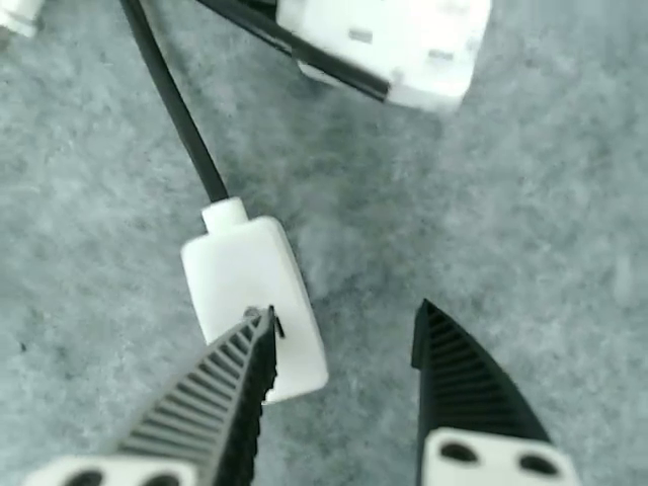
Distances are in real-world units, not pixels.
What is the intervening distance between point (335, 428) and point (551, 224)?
92 mm

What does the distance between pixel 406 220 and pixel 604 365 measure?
76 millimetres

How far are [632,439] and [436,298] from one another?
2.99 inches

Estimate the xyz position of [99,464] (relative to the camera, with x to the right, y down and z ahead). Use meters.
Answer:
(-0.034, 0.034, 0.070)

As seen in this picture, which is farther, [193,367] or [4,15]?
[4,15]

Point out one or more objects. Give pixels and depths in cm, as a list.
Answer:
- white block (248,285): 12.4 cm

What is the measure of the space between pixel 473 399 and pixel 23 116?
0.493ft

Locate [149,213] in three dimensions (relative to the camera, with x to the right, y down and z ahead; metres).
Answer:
(-0.054, -0.010, 0.143)

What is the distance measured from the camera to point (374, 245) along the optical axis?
14.1 centimetres

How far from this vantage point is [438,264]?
0.141m

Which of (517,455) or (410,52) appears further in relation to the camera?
(410,52)

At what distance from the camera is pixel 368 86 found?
0.387 ft

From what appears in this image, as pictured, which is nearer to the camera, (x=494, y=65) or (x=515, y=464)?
(x=515, y=464)

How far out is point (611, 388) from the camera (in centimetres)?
14.2

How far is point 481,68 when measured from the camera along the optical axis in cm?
13.8

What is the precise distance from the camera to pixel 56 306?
0.476ft

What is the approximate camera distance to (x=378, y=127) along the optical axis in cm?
13.9

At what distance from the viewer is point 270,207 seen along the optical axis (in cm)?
14.2
